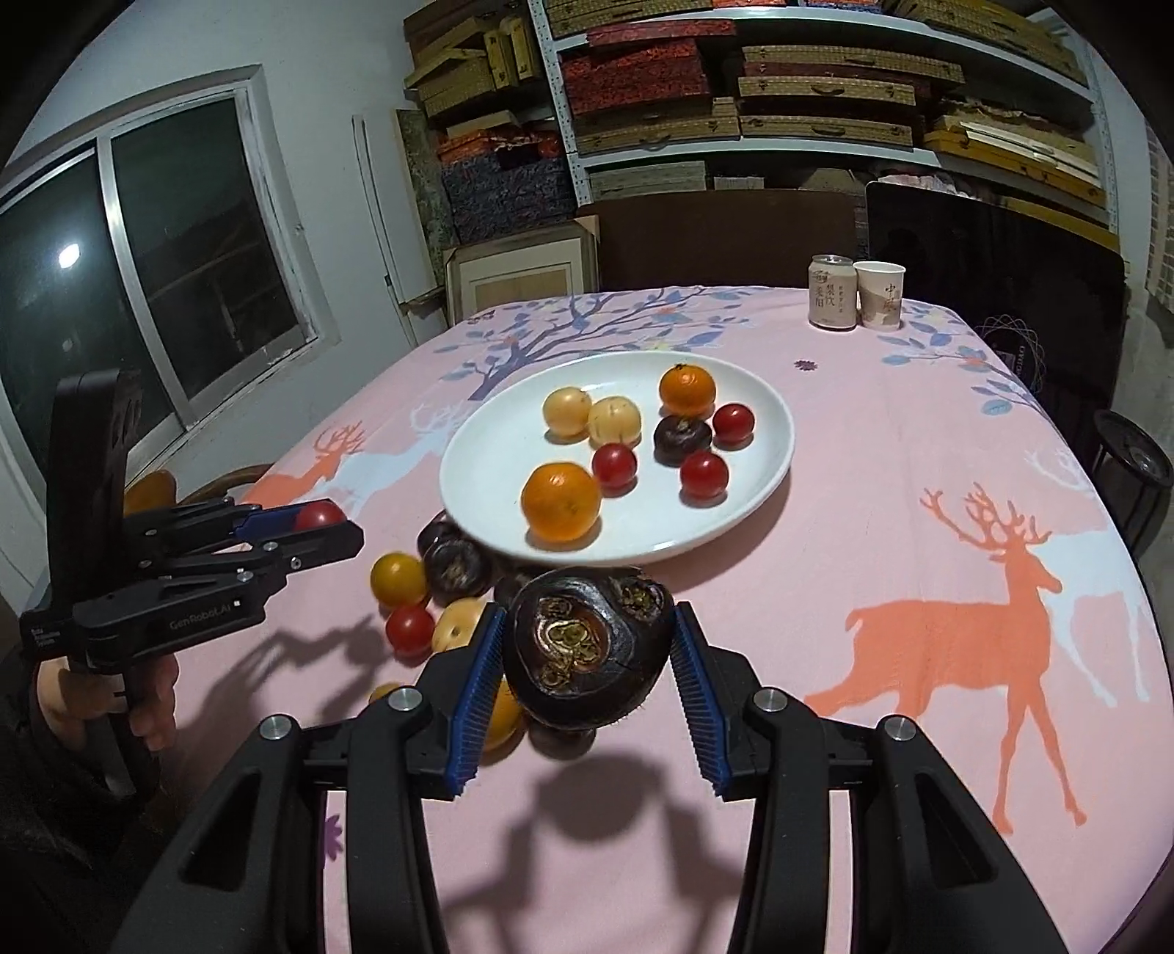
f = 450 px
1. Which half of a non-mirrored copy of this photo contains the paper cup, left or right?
right
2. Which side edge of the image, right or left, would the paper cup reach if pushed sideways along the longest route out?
left
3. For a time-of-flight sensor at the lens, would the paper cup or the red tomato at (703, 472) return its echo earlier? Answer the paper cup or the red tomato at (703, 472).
the red tomato
